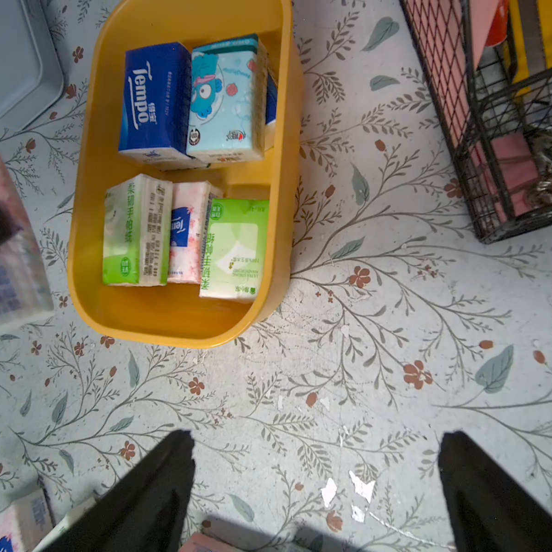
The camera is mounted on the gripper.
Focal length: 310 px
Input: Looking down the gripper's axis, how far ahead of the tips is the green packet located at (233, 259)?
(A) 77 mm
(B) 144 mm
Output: B
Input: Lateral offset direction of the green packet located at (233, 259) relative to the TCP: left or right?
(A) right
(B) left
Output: B
